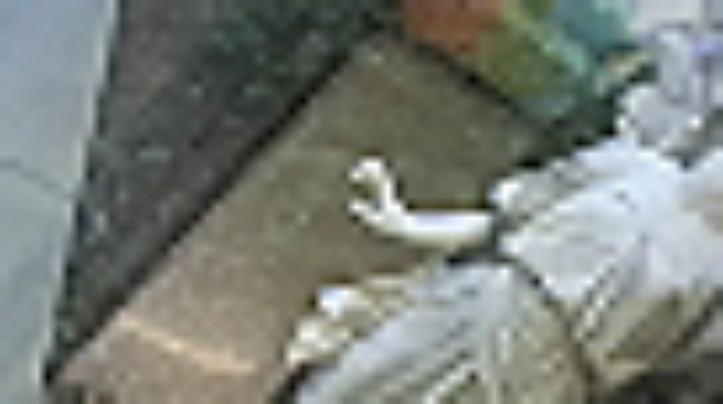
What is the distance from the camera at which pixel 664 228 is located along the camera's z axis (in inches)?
39.26

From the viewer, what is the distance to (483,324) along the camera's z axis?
1.006 metres

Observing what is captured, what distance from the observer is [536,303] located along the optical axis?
997 mm

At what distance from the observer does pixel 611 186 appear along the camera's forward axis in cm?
101.5

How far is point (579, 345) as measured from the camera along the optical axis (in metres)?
0.989

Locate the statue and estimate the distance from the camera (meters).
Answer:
(483, 345), 1.001 meters
